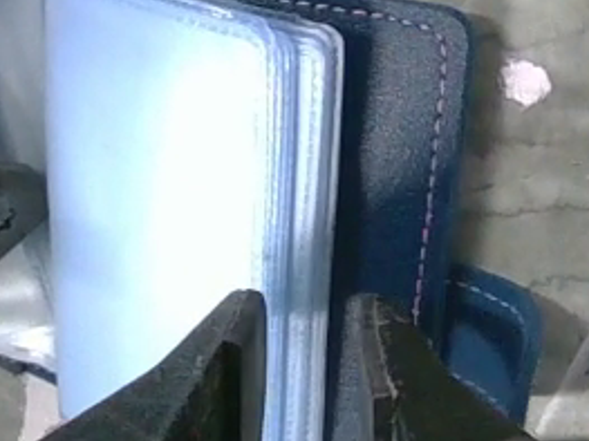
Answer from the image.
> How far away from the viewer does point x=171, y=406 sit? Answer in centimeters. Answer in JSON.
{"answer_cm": 9.9}
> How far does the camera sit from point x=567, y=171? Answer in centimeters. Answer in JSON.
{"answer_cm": 13.9}
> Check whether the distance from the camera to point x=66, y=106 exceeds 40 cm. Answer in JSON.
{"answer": false}
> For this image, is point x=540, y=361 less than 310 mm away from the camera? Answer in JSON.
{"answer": true}
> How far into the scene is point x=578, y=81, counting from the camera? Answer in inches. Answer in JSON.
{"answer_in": 5.2}
